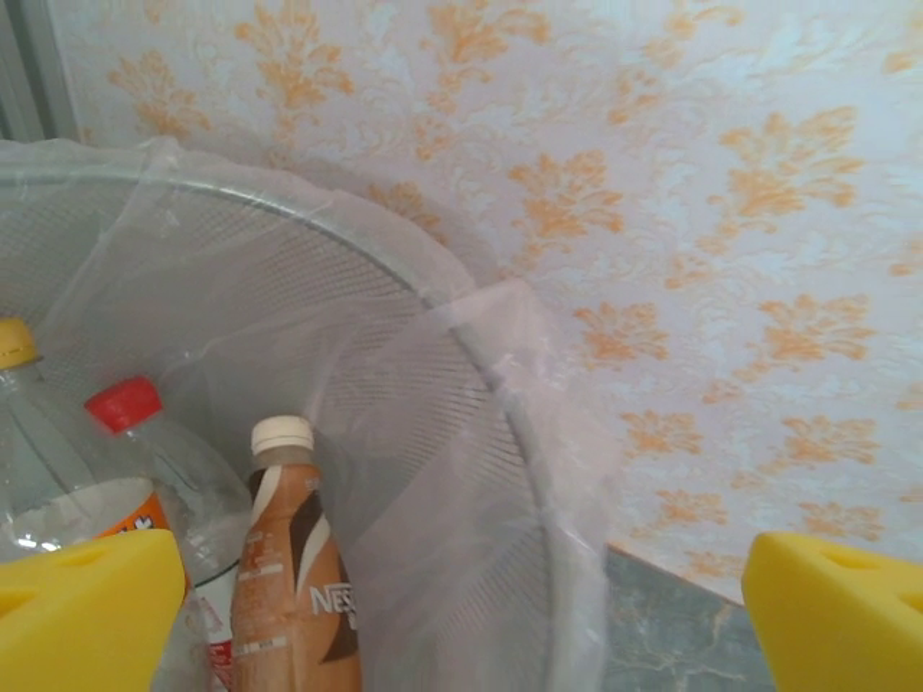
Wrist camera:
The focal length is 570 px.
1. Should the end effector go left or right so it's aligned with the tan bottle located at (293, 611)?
Left
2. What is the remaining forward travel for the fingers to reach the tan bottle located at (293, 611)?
Around 0.102 meters
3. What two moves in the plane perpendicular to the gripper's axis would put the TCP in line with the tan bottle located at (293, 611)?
0.073 meters to the left / 0.140 meters down
